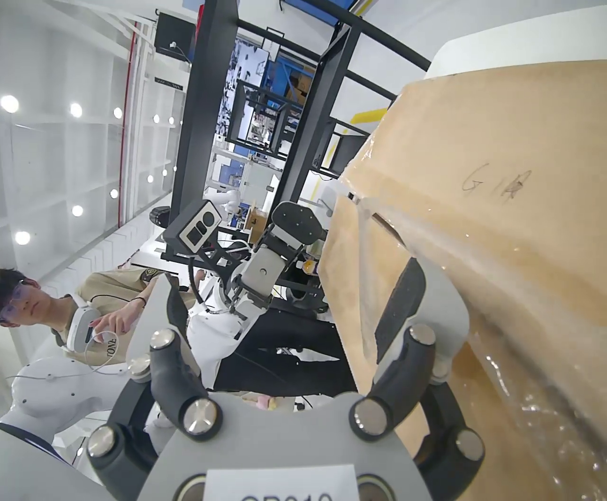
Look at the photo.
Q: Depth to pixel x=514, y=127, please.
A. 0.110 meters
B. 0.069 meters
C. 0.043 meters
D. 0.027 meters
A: A
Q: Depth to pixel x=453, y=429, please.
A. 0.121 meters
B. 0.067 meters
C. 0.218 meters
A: B
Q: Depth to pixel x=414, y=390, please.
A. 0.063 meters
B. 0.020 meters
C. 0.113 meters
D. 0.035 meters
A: A
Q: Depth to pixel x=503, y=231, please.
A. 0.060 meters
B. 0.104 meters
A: B
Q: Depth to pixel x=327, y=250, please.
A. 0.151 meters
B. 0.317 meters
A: B
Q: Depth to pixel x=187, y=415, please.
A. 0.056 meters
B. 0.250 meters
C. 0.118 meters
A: A
